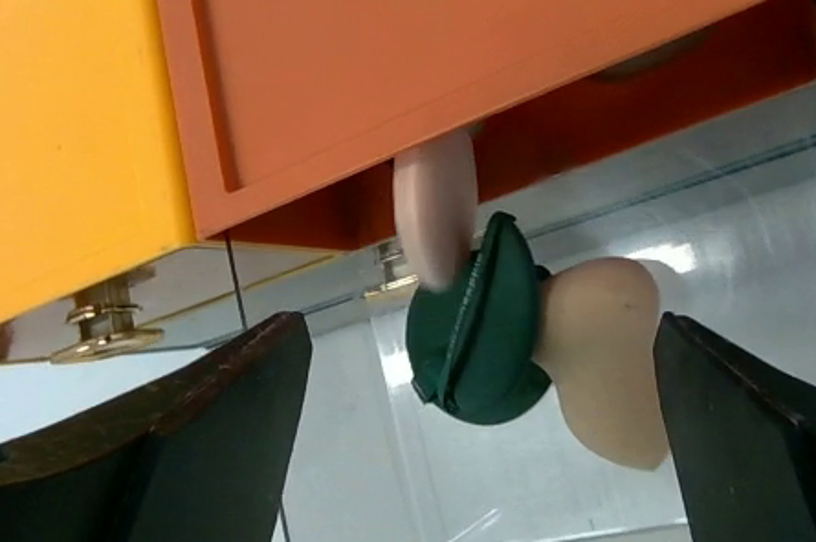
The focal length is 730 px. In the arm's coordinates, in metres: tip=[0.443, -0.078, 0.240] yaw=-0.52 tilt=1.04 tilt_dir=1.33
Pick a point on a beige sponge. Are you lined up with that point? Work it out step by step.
Beige sponge: at (617, 361)
Where the gripper would land if lowered vertically: (545, 326)
Gap right in the picture ≈ 0.017 m
Gap up in the picture ≈ -0.008 m
Picture right, in the arm's axes = (cos(yaw), sin(yaw)) = (cos(-0.52), sin(-0.52)) = (0.868, -0.497)
Picture up, in the arm's axes = (-sin(yaw), cos(yaw)) = (0.497, 0.868)
Move = gap right · picture right + gap up · picture up = 0.017 · (0.868, -0.497) + (-0.008) · (0.497, 0.868) = (0.011, -0.015) m
New position = tip + move = (0.443, -0.078) + (0.011, -0.015) = (0.454, -0.093) m
Length of the move = √(0.011² + (-0.015)²) = 0.019 m
Lined up (within 0.02 m)? 0.019 < 0.02, so yes
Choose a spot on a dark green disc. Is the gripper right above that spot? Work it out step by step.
Dark green disc: at (475, 341)
Where the gripper would land if lowered vertically: (545, 326)
Gap right in the picture ≈ -0.021 m
Gap up in the picture ≈ -0.004 m
Picture right, in the arm's axes = (cos(yaw), sin(yaw)) = (cos(-0.52), sin(-0.52)) = (0.868, -0.497)
Picture up, in the arm's axes = (-sin(yaw), cos(yaw)) = (0.497, 0.868)
Move = gap right · picture right + gap up · picture up = -0.021 · (0.868, -0.497) + (-0.004) · (0.497, 0.868) = (-0.020, 0.007) m
New position = tip + move = (0.443, -0.078) + (-0.020, 0.007) = (0.423, -0.071) m
Length of the move = √((-0.020)² + 0.007²) = 0.021 m
Lined up (within 0.02 m)? 0.021 ≥ 0.02, so no
